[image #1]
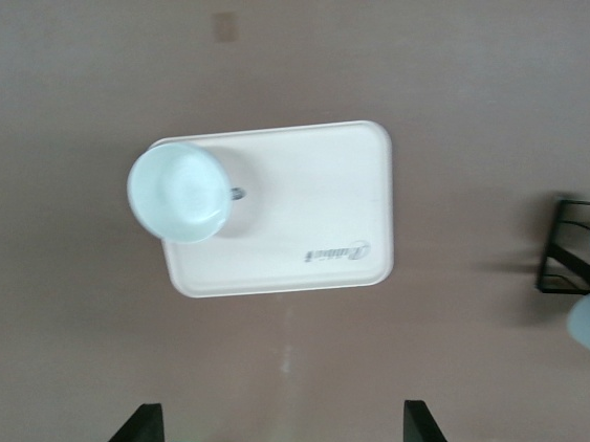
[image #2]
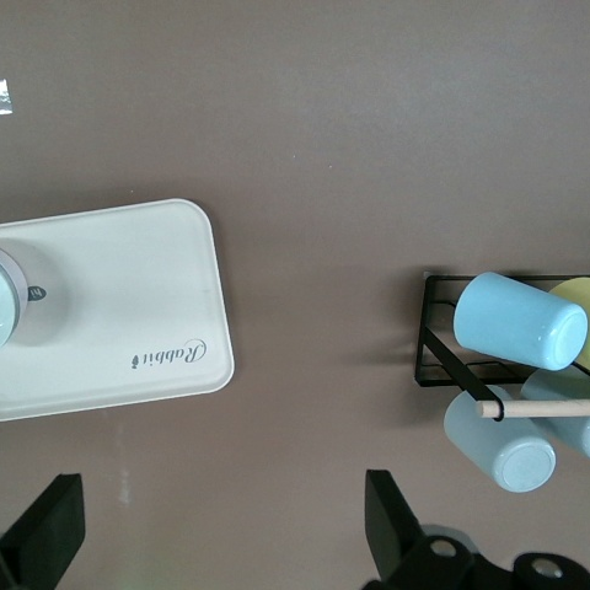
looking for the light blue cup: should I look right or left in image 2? Right
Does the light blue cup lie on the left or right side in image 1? Left
